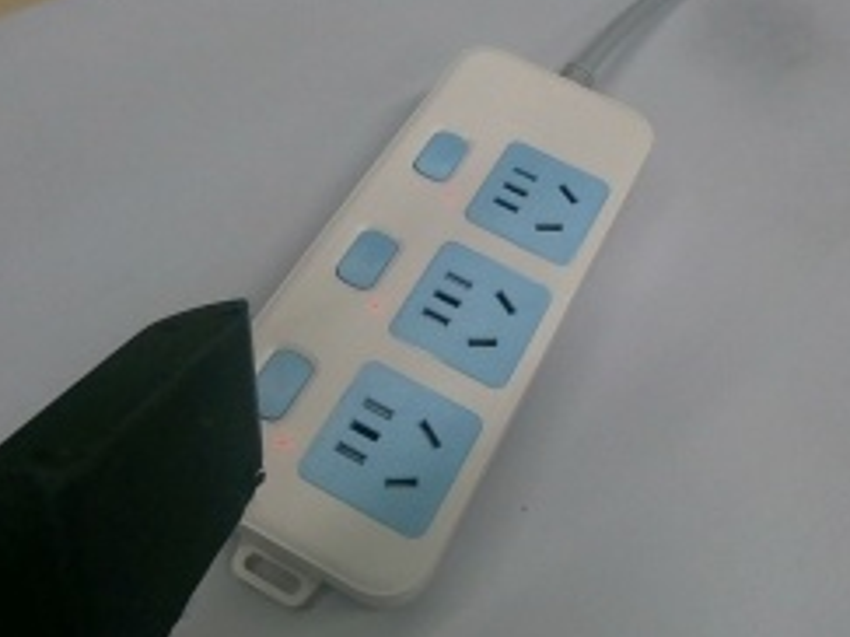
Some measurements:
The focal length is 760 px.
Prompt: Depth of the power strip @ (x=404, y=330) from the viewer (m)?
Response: 0.20 meters

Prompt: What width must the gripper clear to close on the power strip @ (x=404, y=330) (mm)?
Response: 68 millimeters

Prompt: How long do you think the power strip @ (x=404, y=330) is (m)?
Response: 0.17 meters

